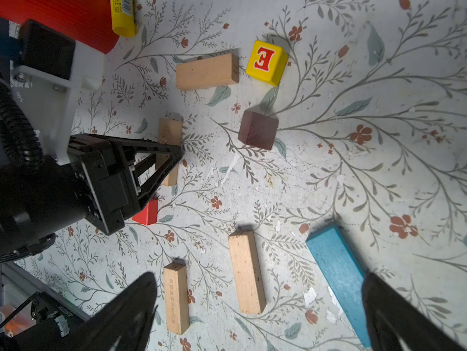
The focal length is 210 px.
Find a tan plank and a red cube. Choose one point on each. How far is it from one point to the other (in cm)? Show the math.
Tan plank: at (242, 243), depth ≈ 21.2 cm
Red cube: at (146, 218), depth ≈ 26.8 cm
Difference in the image plane ≈ 13.0 cm
Depth difference = 26.8 - 21.2 = 5.6 cm
Total distance = √(difference in the image plane² + depth difference²) = √(13.0² + 5.6²) = 14.2 cm
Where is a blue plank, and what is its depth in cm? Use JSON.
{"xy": [328, 246], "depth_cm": 17.6}
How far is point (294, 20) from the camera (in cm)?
19.4
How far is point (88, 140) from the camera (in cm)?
18.4
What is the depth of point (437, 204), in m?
0.156
